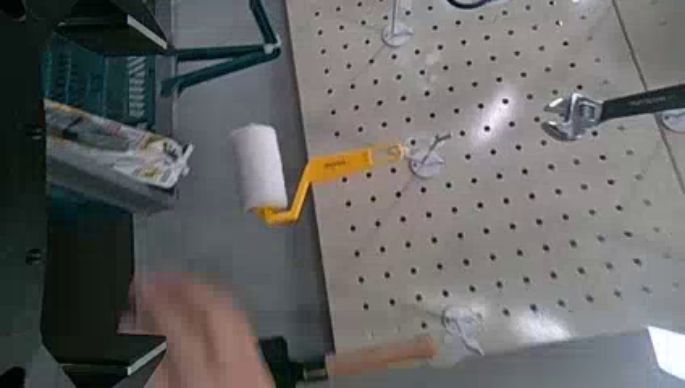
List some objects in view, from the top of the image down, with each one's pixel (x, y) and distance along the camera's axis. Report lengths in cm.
white pegboard hook: [396, 33], 44.4 cm
green plastic basket: [121, 89], 35.3 cm
white pegboard hook: [427, 164], 40.5 cm
yellow paint roller: [259, 177], 31.7 cm
white pegboard hook: [464, 324], 36.9 cm
wooden handle brush: [286, 372], 28.7 cm

